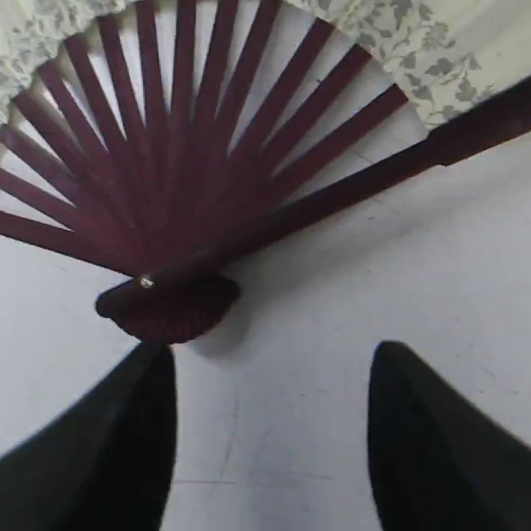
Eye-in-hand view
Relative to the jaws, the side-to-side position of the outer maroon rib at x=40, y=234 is 4.0 inches to the left.
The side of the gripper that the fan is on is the left.
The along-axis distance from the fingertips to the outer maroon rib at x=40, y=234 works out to 6.9 inches.
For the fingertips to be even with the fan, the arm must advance 7.0 inches.
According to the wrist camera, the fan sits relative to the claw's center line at 0.9 inches up.
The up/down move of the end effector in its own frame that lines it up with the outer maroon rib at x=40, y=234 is 1.3 inches down.
